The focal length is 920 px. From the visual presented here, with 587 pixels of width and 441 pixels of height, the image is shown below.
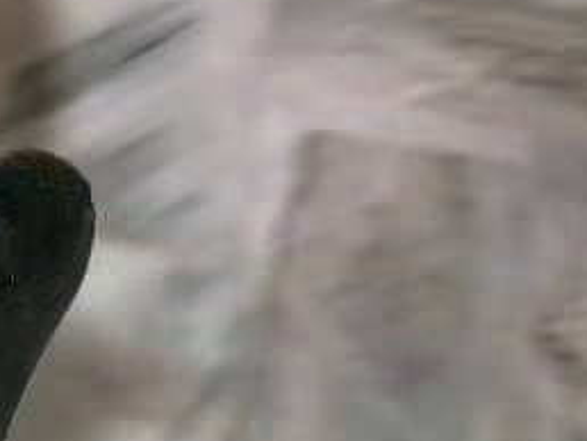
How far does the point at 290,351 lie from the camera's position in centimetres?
94.8

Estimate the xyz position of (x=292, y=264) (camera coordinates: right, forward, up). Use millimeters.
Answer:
(-2, 1014, -47)

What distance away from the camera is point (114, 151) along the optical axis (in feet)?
3.520

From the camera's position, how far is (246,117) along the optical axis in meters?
1.144

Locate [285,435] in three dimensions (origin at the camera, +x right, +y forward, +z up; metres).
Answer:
(-0.008, 0.897, -0.203)

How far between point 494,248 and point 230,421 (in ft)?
1.240

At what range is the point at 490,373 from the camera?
97.2cm

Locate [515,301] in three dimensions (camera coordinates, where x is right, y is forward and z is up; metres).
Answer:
(0.244, 1.034, -0.088)

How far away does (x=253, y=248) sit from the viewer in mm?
1019

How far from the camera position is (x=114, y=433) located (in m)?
0.871

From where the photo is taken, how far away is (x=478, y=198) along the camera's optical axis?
1122 millimetres

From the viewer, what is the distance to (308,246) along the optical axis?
1031 millimetres

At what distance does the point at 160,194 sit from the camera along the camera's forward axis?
104.2cm
